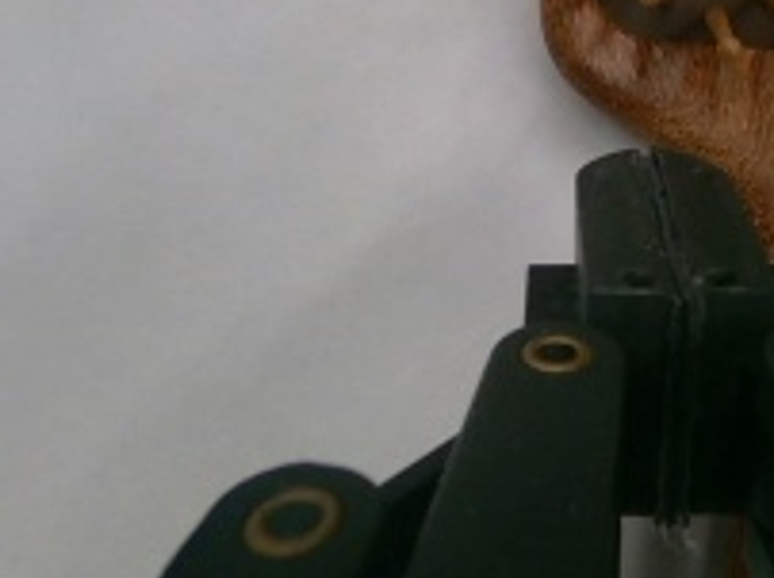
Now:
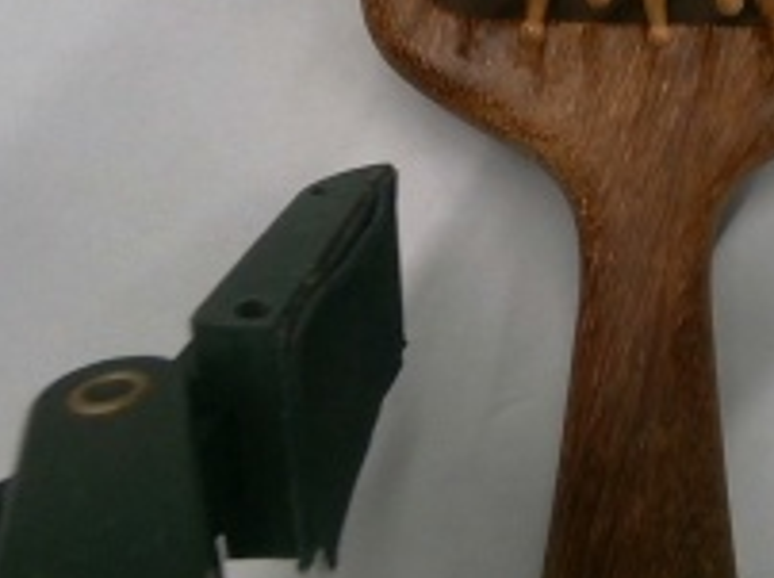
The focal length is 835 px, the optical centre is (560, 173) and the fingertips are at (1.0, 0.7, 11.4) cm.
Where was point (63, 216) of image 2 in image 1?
[242, 217]
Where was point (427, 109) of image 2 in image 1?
[592, 126]
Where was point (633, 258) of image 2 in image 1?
out of view
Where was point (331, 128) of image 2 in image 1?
[495, 143]
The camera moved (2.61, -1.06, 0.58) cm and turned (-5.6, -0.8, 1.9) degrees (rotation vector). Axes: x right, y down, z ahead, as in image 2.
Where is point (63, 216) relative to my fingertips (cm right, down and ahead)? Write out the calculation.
Match in image 1: (242, 217)
Lens distortion: small
Without the rotation = (242, 217) rotated by (5.6, 0.8, -1.9) degrees = (256, 146)
Parallax in x = 256 - 63 = 193 px
Pixels from centre = 256 - 560 = -304 px
Depth = (focal length * move right - pixels from centre * move ahead) / parallax = (835 * 2.61 - (-304) * 0.58) / 193 = (2179.35 - (-176.32)) / 193 = 2355.67 / 193 = 12.2 cm
Right of the camera = (x - centre x) * depth / focal length = (63 - 560) * 12.2 / 835 = -7.3 cm
Down from the camera = (y - centre y) * depth / focal length = (216 - 173) * 12.2 / 835 = 0.6 cm
Offset = (right, down, depth) - fingertips = (-7.3, 0.6, 12.2) - (1.0, 0.7, 11.4) = (-8.3, -0.1, 0.8) cm
Between the fingers? no
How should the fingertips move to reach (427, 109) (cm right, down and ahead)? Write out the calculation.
Match in image 1: (592, 126)
Lens distortion: small
Without the rotation = (592, 126) rotated by (5.6, 0.8, -1.9) degrees = (601, 42)
Parallax in x = 601 - 427 = 174 px
Pixels from centre = 601 - 560 = 41 px
Depth = (focal length * move right - pixels from centre * move ahead) / parallax = (835 * 2.61 - 41 * 0.58) / 174 = (2179.35 - 23.78) / 174 = 2155.57 / 174 = 12.4 cm
Right of the camera = (x - centre x) * depth / focal length = (427 - 560) * 12.4 / 835 = -2.0 cm
Down from the camera = (y - centre y) * depth / focal length = (109 - 173) * 12.4 / 835 = -1.0 cm
Offset = (right, down, depth) - fingertips = (-2.0, -1.0, 12.4) - (1.0, 0.7, 11.4) = (-3.0, -1.7, 1.0) cm
Between the fingers? no
